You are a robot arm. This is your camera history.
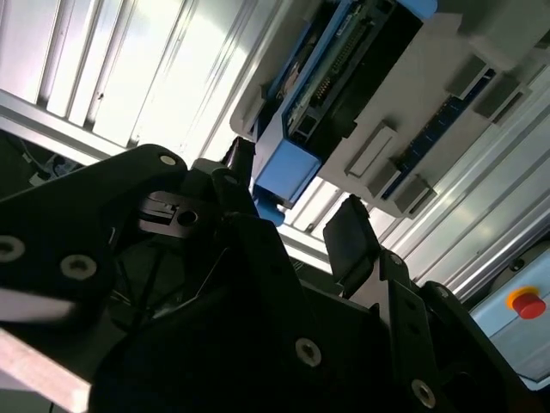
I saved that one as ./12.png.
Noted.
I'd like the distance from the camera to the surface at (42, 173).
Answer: about 119.7cm
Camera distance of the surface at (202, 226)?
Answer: about 10.5cm
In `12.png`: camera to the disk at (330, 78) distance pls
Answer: about 14.6cm
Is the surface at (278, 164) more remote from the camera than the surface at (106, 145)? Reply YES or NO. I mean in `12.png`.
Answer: NO
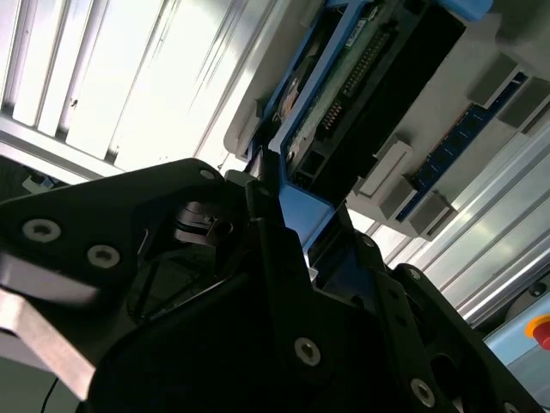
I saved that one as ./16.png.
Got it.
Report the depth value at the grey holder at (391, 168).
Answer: about 28.0cm
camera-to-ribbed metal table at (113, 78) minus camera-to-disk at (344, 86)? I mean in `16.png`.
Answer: about 12.6cm
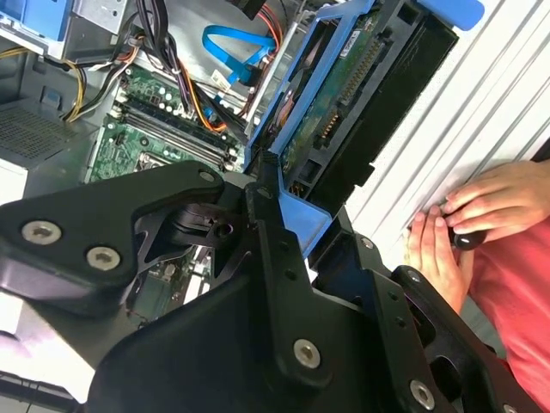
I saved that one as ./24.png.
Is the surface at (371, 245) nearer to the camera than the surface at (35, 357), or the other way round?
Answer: the surface at (35, 357)
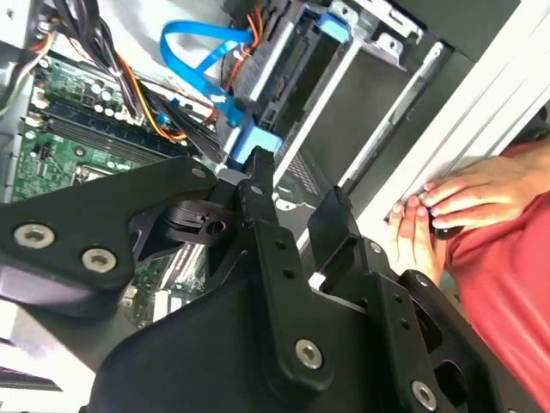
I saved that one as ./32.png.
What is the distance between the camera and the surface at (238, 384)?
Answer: about 6.2cm
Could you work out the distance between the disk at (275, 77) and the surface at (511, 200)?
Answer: about 36.7cm
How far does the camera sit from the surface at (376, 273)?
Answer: about 10.3cm
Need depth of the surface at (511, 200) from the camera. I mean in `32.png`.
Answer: about 41.6cm
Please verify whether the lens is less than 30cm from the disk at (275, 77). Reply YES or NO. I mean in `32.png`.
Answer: YES
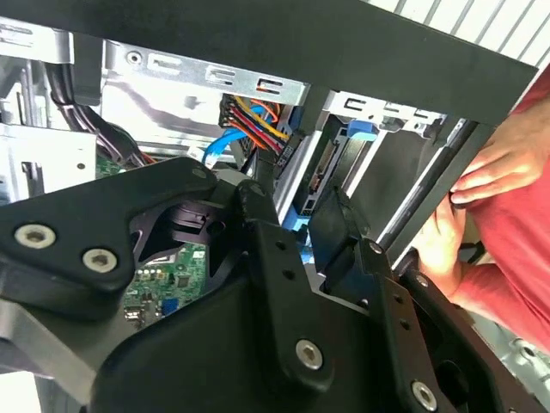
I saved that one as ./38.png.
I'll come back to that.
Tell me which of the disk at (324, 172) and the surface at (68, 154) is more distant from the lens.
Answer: the disk at (324, 172)
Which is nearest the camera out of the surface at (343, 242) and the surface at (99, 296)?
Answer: the surface at (99, 296)
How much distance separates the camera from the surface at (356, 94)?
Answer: about 16.2cm
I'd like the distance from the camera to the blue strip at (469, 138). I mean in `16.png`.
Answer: about 24.9cm
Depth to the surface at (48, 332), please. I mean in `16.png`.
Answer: about 6.3cm
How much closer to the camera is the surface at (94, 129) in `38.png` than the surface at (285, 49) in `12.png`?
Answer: 9.9cm
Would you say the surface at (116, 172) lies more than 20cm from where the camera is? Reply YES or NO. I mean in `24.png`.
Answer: YES
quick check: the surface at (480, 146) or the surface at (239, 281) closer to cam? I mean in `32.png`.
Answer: the surface at (239, 281)
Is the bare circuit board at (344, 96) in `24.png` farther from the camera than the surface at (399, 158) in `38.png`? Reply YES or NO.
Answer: NO
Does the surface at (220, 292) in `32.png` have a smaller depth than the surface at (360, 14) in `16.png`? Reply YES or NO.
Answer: YES
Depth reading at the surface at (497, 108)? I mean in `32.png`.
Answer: about 43.6cm
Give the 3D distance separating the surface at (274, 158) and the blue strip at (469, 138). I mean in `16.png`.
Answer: about 17.7cm
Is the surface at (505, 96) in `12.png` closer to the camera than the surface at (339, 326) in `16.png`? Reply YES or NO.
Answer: NO
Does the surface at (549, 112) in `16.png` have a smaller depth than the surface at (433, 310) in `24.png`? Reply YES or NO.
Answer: NO
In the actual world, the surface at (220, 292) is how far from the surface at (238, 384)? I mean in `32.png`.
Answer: about 2.2cm
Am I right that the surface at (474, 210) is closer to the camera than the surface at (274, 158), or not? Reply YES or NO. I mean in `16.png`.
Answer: NO
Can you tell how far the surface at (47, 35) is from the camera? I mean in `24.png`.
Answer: about 24.6cm
